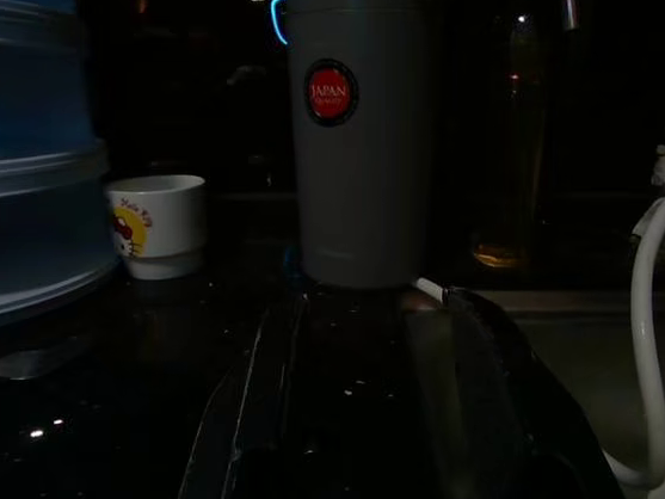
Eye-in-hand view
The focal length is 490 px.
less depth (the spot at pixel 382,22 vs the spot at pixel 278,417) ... the spot at pixel 278,417
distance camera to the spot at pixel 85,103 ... 461 millimeters
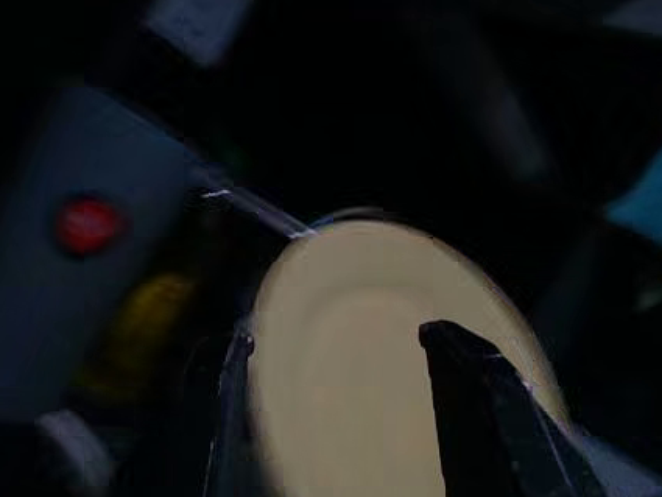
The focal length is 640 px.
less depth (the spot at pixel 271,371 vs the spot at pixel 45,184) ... the spot at pixel 271,371
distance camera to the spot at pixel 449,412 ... 97 millimeters
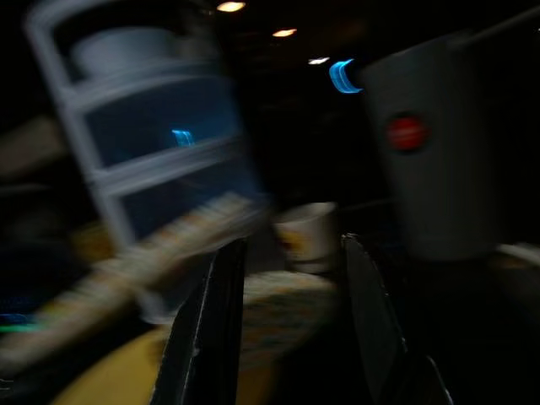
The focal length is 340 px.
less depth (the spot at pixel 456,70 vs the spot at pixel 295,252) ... the spot at pixel 456,70
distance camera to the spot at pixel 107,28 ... 420 millimeters
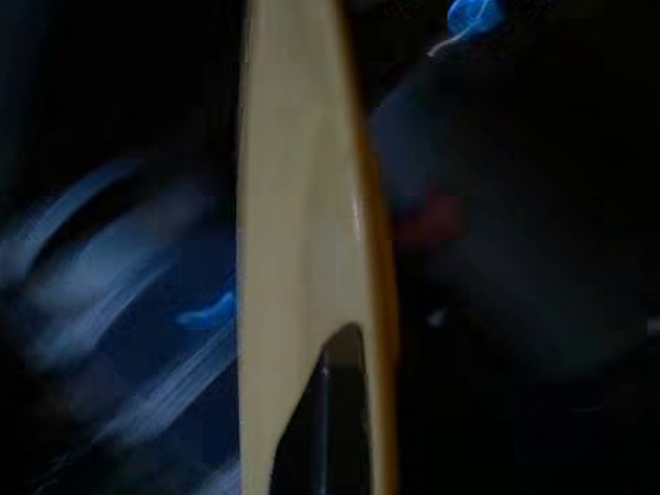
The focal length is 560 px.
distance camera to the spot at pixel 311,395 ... 85 millimeters
